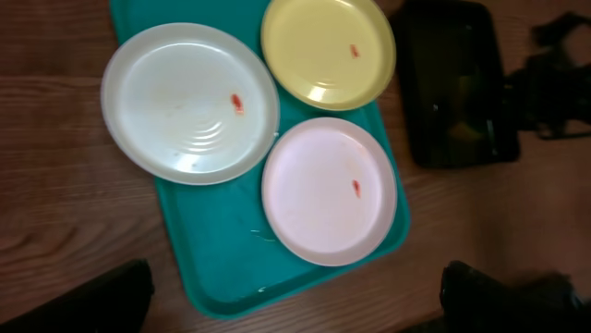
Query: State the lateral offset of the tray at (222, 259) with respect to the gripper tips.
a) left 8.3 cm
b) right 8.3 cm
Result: a
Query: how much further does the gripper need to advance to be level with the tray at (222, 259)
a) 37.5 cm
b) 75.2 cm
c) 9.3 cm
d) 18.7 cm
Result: d
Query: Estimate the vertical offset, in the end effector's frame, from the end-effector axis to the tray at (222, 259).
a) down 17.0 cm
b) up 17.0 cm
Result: a
